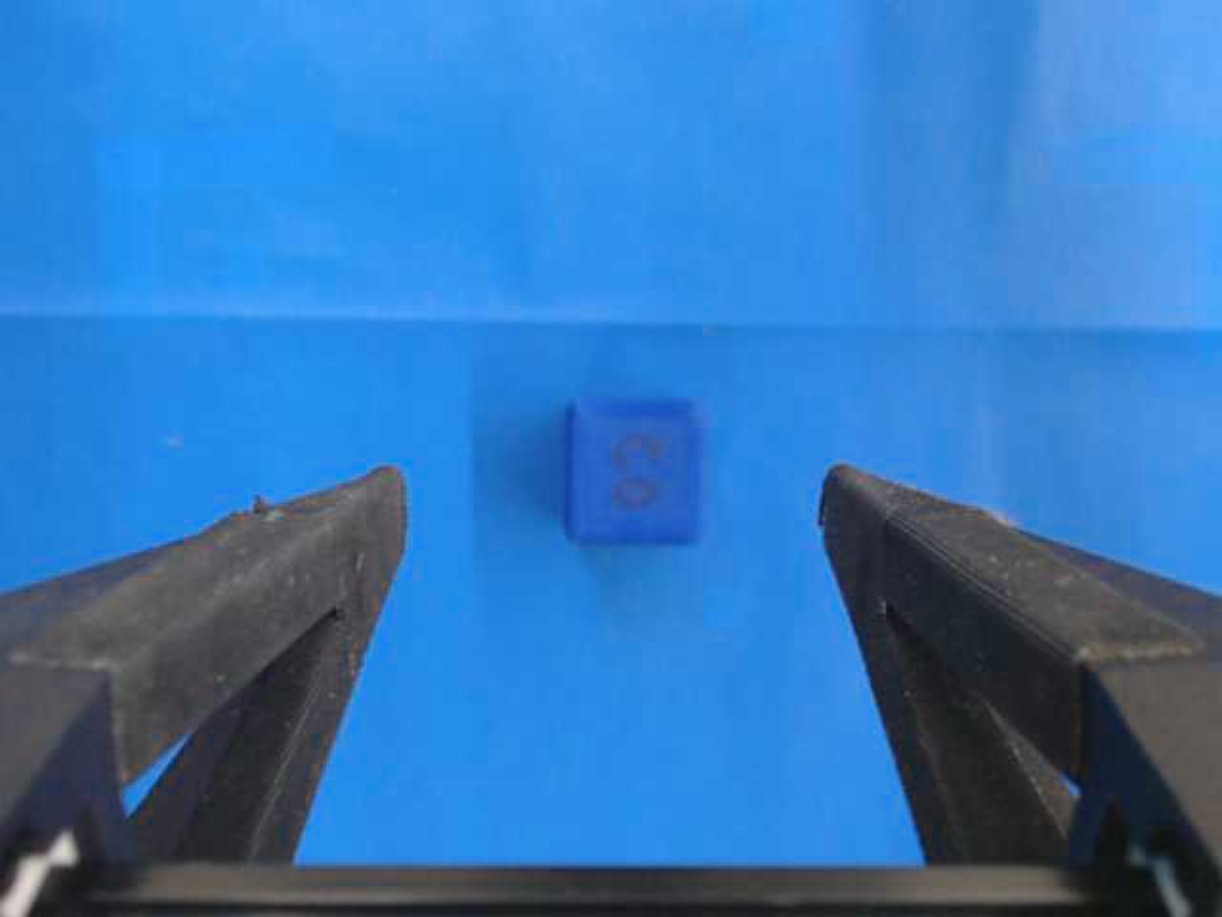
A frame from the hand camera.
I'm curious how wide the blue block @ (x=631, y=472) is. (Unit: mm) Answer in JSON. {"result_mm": 38}
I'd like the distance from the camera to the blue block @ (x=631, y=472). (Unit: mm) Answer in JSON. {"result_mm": 339}
